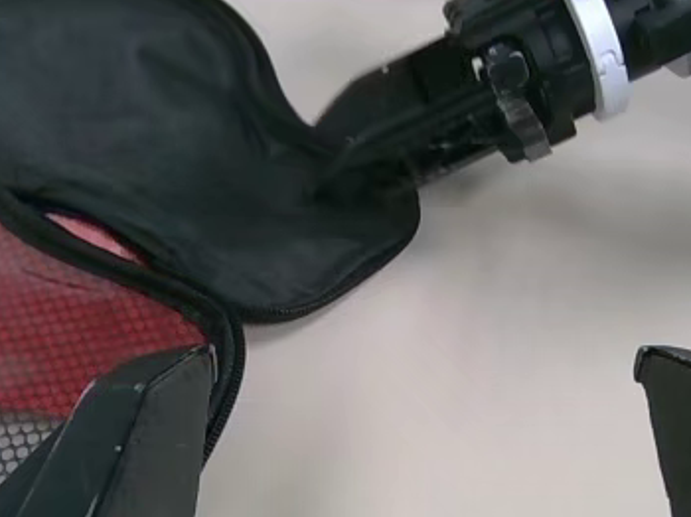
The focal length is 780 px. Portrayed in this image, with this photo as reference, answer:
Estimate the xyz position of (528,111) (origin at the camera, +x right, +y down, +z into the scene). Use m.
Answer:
(0.067, -0.054, 0.287)

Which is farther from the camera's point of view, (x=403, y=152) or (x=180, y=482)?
(x=403, y=152)

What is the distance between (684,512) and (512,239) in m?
0.24

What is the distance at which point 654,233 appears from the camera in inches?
13.41

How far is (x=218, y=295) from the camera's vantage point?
0.27 meters

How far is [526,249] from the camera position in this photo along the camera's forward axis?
0.32 metres

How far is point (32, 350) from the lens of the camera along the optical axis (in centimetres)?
23.4

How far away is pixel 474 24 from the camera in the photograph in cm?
28.3

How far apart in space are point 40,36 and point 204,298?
0.611 feet

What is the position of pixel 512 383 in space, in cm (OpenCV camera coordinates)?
(5.9, 4.5, 27.3)

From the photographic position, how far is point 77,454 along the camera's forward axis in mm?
68

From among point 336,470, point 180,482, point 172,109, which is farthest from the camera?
point 172,109

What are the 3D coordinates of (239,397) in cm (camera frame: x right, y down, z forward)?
(-3.5, 4.6, 25.5)

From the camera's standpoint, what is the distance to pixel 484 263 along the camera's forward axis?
314mm

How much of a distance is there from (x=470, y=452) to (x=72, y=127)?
0.695 ft

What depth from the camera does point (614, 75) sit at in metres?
0.28

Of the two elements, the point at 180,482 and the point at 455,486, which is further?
the point at 455,486

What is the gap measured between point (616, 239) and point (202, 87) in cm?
19.8

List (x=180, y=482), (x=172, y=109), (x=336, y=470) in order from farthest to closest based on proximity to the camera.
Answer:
(x=172, y=109) → (x=336, y=470) → (x=180, y=482)

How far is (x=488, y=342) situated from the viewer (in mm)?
286

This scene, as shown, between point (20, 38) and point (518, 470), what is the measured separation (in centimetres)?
29.5

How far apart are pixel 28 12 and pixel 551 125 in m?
0.26
